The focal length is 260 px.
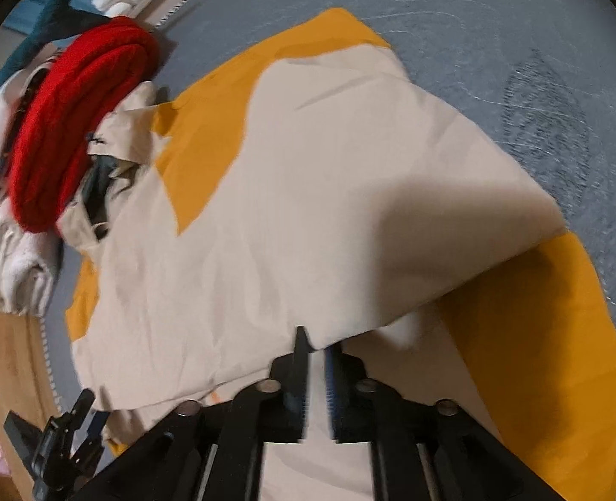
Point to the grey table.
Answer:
[526, 60]

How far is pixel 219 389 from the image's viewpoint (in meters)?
0.153

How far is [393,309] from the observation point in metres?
0.100

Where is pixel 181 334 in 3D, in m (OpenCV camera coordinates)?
(-0.089, 0.058, 0.165)

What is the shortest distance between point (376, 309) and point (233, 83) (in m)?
0.231

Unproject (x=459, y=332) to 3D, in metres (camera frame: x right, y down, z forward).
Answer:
(0.072, 0.038, 0.105)

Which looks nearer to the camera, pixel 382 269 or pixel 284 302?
pixel 382 269

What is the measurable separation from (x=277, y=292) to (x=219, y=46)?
1.189 ft

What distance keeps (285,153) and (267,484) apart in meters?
0.215

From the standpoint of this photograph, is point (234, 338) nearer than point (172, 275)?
Yes

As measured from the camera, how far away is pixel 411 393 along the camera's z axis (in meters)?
0.109

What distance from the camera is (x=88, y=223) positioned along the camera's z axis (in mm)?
255

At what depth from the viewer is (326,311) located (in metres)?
0.108

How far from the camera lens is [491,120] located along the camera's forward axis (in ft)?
0.396

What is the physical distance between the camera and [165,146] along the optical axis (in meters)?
0.214

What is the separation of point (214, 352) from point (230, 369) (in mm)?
16

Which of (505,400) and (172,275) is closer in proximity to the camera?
(505,400)

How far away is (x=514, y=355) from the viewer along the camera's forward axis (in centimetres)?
8.9
